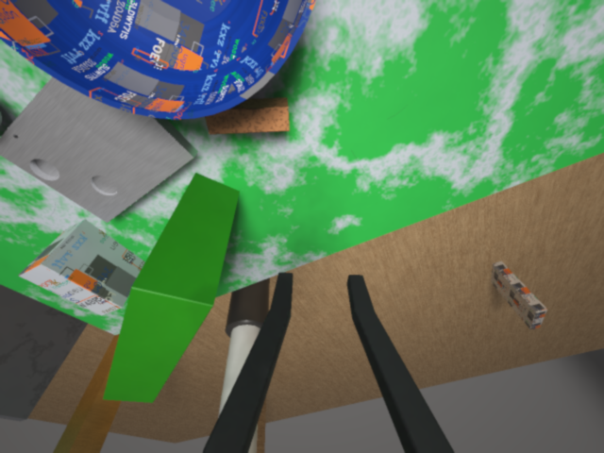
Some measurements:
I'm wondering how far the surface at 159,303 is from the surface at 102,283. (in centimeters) Around 20 centimeters
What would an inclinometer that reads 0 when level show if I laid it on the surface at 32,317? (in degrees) Around 90 deg
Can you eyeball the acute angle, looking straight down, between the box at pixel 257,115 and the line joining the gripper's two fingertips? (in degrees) Around 2 deg
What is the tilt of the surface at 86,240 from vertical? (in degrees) Around 0 deg
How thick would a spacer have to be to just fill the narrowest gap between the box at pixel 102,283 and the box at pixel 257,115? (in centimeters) Around 23 centimeters
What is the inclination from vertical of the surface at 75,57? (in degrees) Around 12 deg
